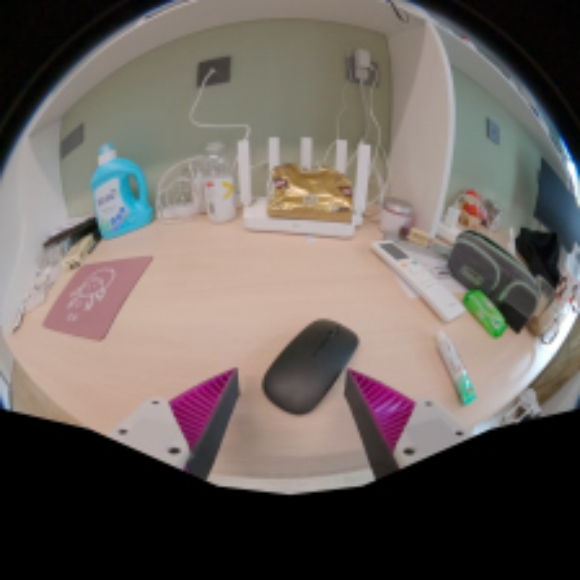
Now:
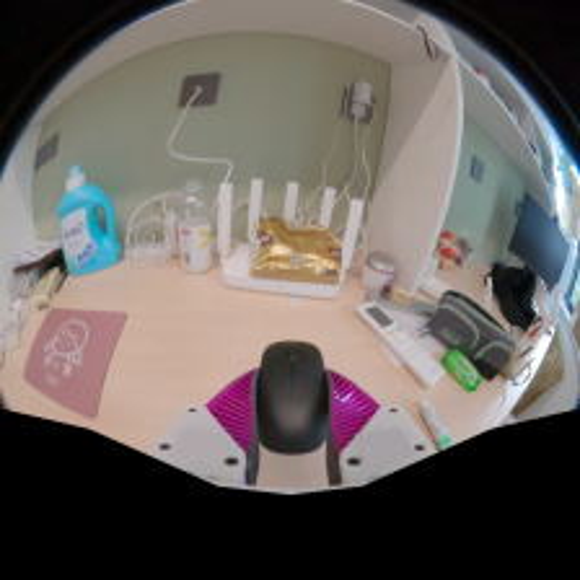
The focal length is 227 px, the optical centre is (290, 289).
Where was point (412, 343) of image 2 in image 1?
[428, 276]
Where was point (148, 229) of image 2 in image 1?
[178, 192]
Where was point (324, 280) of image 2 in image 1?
[338, 218]
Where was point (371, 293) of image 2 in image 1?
[389, 235]
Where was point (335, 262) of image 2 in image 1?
[346, 200]
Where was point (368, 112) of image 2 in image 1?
[371, 75]
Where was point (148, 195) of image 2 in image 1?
[176, 163]
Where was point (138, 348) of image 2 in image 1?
[159, 280]
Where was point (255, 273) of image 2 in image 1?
[271, 213]
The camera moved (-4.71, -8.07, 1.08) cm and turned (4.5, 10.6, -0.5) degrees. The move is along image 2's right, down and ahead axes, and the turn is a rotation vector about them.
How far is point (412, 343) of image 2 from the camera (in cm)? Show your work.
Match in image 1: (428, 276)
Lens distortion: too large to triangulate
Depth ≈ 32.8 cm
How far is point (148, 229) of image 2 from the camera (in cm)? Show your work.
Match in image 1: (178, 192)
Lens distortion: too large to triangulate
Depth ≈ 48.5 cm
